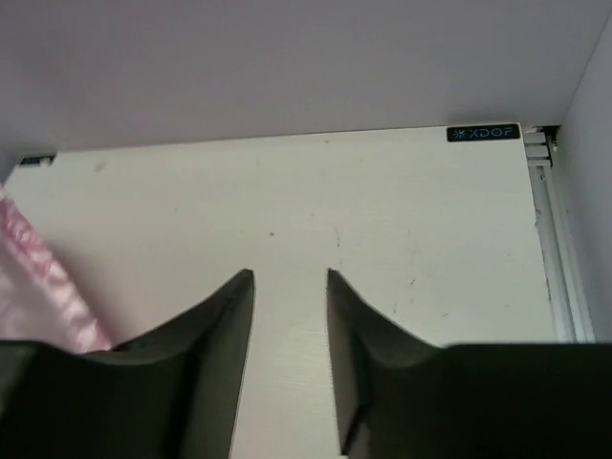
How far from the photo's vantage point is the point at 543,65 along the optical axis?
0.516 meters

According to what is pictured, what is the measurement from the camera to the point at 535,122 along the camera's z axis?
1.982 feet

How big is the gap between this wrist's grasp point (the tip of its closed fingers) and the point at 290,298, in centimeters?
40.5

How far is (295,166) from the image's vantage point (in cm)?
67.4

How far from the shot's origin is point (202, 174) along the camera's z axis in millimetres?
726

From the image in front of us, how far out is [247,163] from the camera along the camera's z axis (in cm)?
71.0

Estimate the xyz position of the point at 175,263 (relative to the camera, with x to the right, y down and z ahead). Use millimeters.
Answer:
(-221, 48, 633)

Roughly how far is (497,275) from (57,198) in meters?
0.858

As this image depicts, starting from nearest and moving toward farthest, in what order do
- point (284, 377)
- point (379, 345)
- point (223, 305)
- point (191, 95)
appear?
1. point (379, 345)
2. point (223, 305)
3. point (284, 377)
4. point (191, 95)

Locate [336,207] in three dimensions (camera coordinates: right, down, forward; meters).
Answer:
(0.048, -0.046, 0.609)

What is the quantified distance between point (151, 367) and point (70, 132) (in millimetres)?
936

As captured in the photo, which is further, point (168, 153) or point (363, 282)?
point (168, 153)

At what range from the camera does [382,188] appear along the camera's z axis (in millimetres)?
604

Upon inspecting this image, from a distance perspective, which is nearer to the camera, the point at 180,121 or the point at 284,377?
the point at 284,377

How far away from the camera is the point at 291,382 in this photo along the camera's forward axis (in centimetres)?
48.7

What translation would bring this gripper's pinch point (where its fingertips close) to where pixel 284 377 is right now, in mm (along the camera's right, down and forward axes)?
(-23, 171, 344)

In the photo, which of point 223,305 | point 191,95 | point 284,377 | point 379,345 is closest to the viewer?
point 379,345

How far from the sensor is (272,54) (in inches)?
22.35

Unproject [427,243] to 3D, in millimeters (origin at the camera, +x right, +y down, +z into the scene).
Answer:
(175, 12, 538)

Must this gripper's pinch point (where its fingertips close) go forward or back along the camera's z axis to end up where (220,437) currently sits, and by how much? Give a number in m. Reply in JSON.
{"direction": "back", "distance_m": 0.056}

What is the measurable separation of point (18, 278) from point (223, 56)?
0.436m

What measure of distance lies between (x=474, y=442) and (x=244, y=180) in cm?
68.1

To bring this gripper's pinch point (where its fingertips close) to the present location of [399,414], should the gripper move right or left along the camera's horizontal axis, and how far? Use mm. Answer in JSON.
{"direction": "right", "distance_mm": 20}

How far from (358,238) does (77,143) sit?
691 mm

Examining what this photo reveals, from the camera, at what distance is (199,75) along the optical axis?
2.039ft

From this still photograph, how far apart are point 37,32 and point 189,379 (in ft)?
2.469

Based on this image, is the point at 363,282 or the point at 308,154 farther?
the point at 308,154
